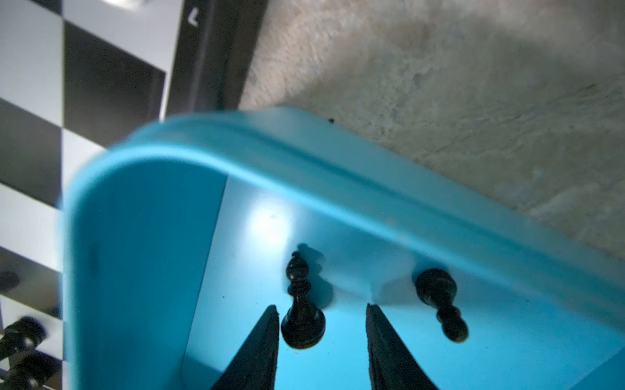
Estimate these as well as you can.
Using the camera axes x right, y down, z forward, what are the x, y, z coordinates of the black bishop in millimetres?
(-9, 43, 95)
